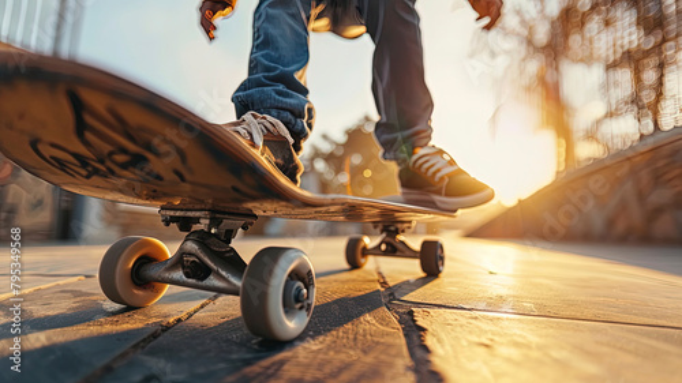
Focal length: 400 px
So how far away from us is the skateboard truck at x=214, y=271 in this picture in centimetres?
35.1 centimetres
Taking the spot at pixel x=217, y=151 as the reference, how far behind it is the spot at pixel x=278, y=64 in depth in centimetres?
18.2 centimetres
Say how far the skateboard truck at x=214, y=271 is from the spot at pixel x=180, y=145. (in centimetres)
12.2 centimetres
